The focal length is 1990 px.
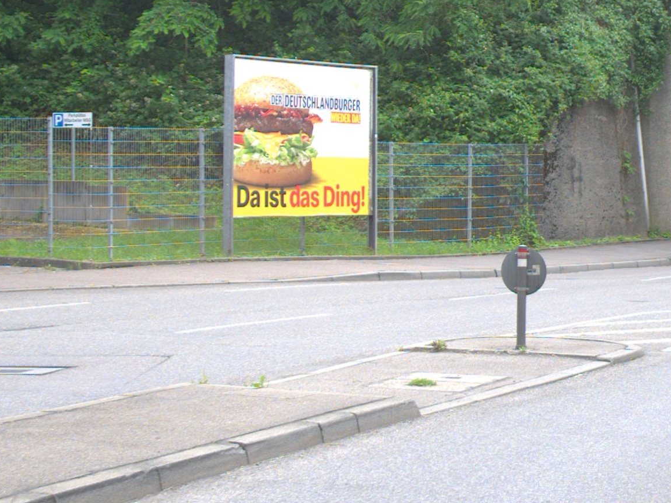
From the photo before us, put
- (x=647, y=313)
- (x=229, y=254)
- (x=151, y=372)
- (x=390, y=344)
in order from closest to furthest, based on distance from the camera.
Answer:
(x=151, y=372), (x=390, y=344), (x=647, y=313), (x=229, y=254)

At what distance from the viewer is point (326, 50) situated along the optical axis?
40.9m

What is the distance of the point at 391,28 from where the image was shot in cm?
4028

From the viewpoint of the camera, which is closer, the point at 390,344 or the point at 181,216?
the point at 390,344

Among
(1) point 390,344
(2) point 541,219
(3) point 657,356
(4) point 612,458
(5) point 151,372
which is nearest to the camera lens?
(4) point 612,458

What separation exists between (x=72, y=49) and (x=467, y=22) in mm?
8353

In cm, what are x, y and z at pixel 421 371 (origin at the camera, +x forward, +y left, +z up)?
(1598, -69, -96)

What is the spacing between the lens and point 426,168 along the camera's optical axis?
3907 centimetres

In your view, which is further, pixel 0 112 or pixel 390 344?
pixel 0 112

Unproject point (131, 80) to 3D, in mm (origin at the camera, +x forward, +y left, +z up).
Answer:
(40732, 4146, 3473)

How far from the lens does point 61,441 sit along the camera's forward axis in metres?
10.7

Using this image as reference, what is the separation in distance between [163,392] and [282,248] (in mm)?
19759

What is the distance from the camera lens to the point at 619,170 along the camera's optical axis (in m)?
41.5

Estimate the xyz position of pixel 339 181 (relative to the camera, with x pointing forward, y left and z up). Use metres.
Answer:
(34.00, -0.07, 1.19)

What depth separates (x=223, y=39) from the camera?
40068mm

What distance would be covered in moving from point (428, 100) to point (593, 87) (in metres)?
3.38

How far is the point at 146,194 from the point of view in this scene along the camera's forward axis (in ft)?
124

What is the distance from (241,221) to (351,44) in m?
10.8

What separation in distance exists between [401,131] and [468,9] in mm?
2860

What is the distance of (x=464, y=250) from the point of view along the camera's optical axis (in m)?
37.0

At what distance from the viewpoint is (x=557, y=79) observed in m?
39.8

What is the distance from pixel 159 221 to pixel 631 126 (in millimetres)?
10901

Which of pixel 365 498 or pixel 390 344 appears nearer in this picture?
pixel 365 498
